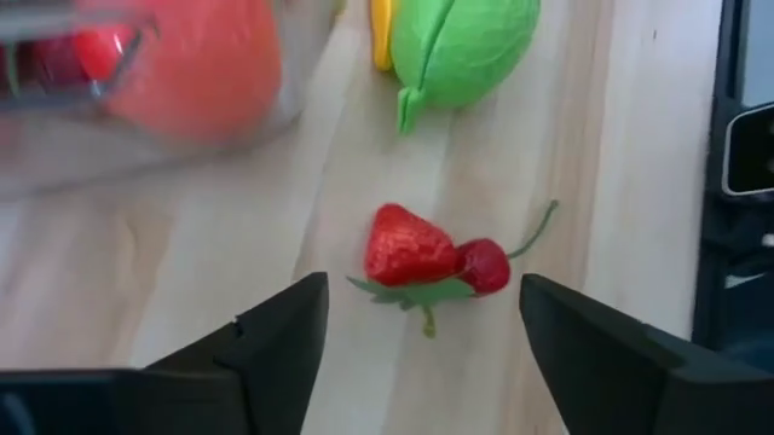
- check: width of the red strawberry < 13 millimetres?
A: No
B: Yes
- A: No
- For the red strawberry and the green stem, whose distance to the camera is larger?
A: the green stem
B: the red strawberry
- A: the green stem
